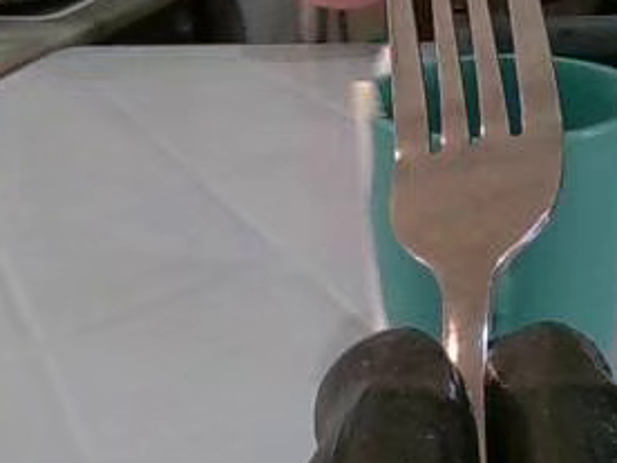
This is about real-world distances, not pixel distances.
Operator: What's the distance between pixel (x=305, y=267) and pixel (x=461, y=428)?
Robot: around 289 mm
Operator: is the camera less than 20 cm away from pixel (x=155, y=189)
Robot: nope
